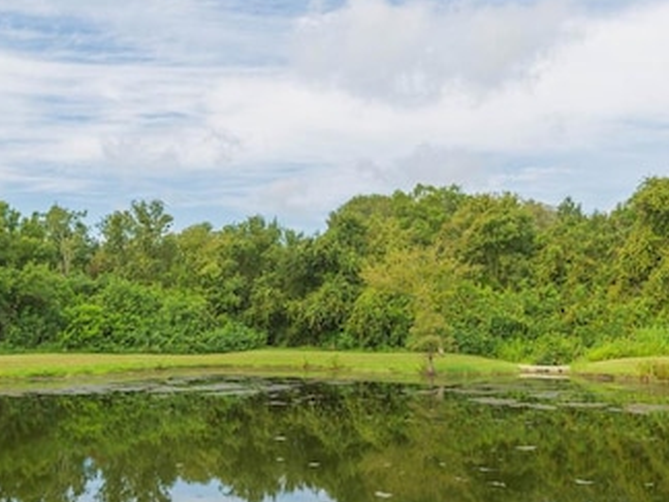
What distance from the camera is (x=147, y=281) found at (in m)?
61.3

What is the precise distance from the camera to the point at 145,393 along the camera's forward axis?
30848 millimetres

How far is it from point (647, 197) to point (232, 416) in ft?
110

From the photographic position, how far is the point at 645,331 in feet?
140

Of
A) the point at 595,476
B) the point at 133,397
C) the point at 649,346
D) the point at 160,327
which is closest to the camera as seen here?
the point at 595,476

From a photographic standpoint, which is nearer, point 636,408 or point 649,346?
point 636,408

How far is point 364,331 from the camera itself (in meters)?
47.9

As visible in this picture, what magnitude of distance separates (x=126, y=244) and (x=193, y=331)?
24.2 m

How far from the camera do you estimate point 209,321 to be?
165 feet

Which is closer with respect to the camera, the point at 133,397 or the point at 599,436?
the point at 599,436

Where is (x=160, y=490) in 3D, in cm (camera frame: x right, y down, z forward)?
(-337, 462, 1485)

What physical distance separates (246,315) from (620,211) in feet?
93.3

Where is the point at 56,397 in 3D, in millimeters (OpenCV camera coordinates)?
(-10705, 5655, 29835)

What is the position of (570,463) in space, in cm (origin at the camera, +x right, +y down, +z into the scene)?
(509, 460, 1699)

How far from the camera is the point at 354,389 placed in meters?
33.2

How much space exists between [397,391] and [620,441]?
534 inches

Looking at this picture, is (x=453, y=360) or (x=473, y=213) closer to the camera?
(x=453, y=360)

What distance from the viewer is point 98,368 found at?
123 feet

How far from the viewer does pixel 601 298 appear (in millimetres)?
48464

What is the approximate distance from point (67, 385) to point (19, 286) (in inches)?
726

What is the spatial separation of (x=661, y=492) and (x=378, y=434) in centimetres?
841

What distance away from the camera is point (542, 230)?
61.9 metres

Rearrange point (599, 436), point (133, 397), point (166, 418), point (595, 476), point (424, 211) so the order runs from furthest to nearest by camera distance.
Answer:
point (424, 211) > point (133, 397) > point (166, 418) > point (599, 436) > point (595, 476)
